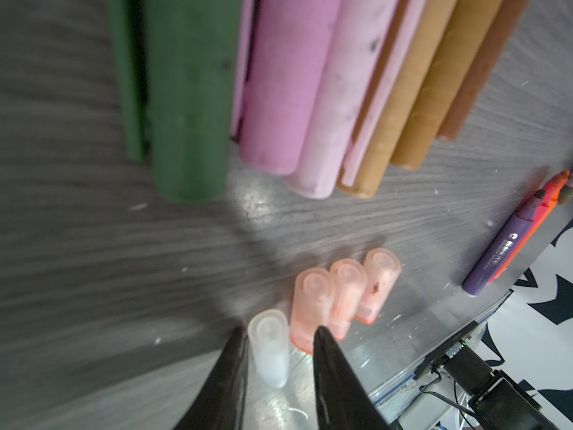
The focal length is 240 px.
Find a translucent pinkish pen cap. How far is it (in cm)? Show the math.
Pixel: (381, 263)
Edges: (356, 318), (390, 251)
Size in the image = √((390 − 356)² + (318 − 251)²) = 75 px
True size ≈ 3.7 cm
Depth = focal length × true size ÷ size in the image = 240 × 3.7 ÷ 75 = 11.8 cm
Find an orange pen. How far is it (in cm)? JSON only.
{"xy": [553, 185], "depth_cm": 20.5}
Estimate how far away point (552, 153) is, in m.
0.18
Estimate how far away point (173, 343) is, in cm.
7.8
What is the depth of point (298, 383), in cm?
16.0
